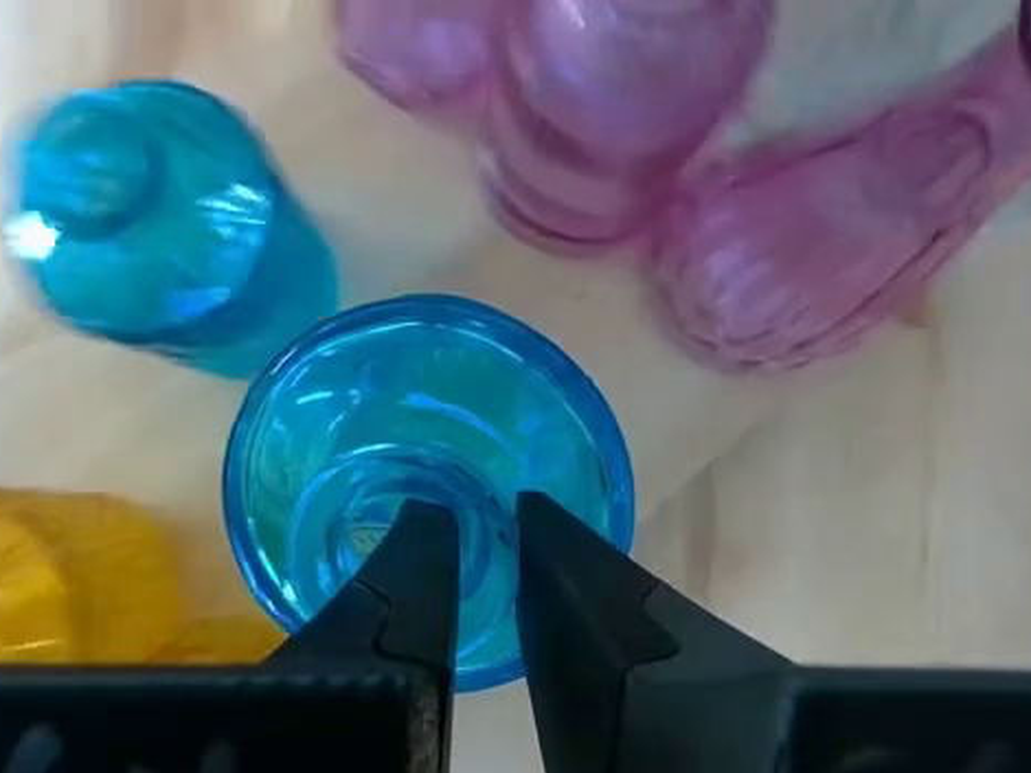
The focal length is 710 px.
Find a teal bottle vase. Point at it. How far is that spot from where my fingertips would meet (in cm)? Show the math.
Where the fingertips would meet: at (494, 525), depth ≈ 11.0 cm
Teal bottle vase: at (154, 211), depth ≈ 15.1 cm
Forward = object depth − fingertip depth = 15.1 − 11.0 = 4.1 cm
Right of the fingertips ≈ -6.8 cm
Down from the fingertips ≈ -5.9 cm
Straight-line distance = √(forward² + right² + down²) = √(4.1² + (-6.8)² + (-5.9)²) = 9.9 cm
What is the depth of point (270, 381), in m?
0.11
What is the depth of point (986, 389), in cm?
27.3
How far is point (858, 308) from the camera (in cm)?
19.2
